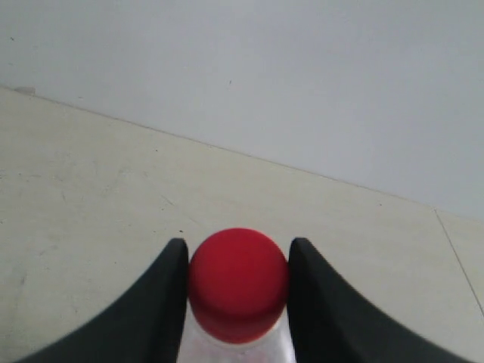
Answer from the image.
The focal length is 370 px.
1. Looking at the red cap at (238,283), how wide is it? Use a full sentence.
To grasp the red cap at (238,283), the gripper must open about 2.8 cm.
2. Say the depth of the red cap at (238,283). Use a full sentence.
From the lens, the red cap at (238,283) is about 10.4 cm away.
